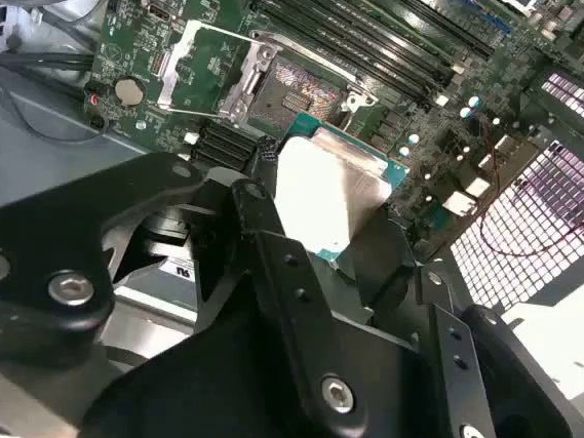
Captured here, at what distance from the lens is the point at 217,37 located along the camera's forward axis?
0.918ft

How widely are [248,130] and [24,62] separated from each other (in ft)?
0.563

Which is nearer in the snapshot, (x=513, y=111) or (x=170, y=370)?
(x=170, y=370)

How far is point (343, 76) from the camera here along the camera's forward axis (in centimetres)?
29.1

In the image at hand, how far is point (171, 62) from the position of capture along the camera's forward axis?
0.244 metres

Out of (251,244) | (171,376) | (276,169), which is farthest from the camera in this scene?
(276,169)

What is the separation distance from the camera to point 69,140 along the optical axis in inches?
11.33

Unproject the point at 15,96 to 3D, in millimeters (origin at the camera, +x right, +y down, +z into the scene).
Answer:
(-203, -90, 297)

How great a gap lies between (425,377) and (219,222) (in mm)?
63

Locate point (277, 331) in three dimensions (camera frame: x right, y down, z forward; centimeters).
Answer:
(-0.2, 1.9, 7.0)

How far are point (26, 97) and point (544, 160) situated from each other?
37.8cm

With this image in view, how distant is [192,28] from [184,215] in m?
0.174

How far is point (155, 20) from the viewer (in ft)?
0.900

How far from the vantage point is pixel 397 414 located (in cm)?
7.1

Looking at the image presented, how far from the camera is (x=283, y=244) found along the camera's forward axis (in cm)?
8.9

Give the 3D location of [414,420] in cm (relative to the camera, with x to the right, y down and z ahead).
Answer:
(2.1, 3.5, 7.1)

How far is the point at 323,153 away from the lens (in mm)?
143

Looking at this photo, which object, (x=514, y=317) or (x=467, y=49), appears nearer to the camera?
(x=514, y=317)

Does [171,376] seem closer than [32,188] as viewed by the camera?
Yes

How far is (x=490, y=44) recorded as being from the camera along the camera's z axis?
27.6 cm

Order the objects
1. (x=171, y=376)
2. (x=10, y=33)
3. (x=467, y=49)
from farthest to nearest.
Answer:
1. (x=10, y=33)
2. (x=467, y=49)
3. (x=171, y=376)

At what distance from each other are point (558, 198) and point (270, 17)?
221mm
